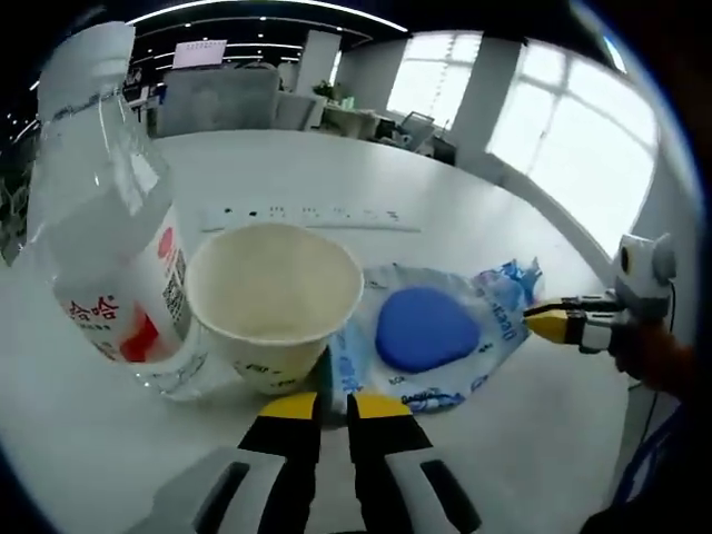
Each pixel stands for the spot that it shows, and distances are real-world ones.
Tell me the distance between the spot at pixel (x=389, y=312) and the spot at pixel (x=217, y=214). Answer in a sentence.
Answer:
The 3D distance between the spot at pixel (x=389, y=312) and the spot at pixel (x=217, y=214) comes to 234 mm.
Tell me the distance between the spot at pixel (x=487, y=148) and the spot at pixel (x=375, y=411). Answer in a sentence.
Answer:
The 3D distance between the spot at pixel (x=487, y=148) and the spot at pixel (x=375, y=411) comes to 3034 mm.
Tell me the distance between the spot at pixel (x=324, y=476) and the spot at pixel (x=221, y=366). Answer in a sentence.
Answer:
The 3D distance between the spot at pixel (x=324, y=476) and the spot at pixel (x=221, y=366) comes to 102 mm.
